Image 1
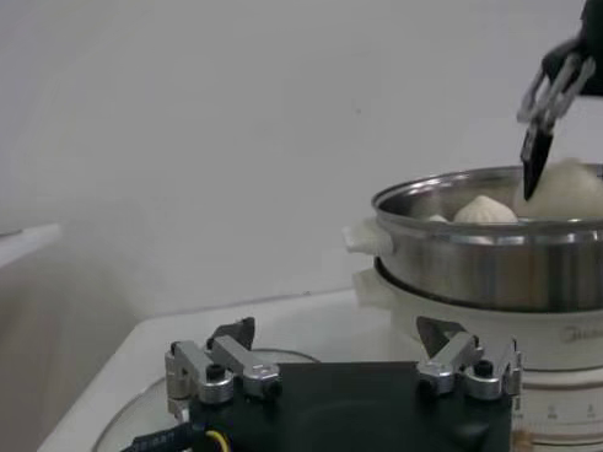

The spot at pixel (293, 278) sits 30.1 inches from the camera.
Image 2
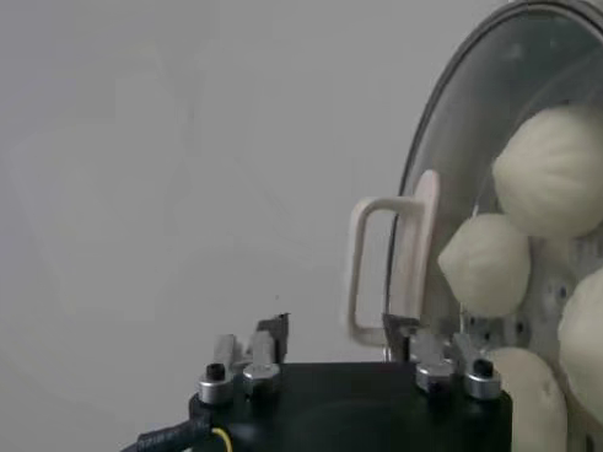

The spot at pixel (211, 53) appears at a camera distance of 20.5 inches.
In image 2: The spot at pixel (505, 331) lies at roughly 11.1 inches from the camera.
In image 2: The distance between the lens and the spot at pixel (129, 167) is 20.9 inches.
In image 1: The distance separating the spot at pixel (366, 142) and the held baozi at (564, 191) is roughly 16.0 inches.
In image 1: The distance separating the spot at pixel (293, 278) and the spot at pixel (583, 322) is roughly 20.4 inches.
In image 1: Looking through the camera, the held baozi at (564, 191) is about 13.2 inches away.
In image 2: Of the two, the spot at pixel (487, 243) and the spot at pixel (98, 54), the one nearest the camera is the spot at pixel (487, 243).
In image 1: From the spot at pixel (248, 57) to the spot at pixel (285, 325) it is 17.4 inches.
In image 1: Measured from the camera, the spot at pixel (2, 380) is 30.8 inches away.
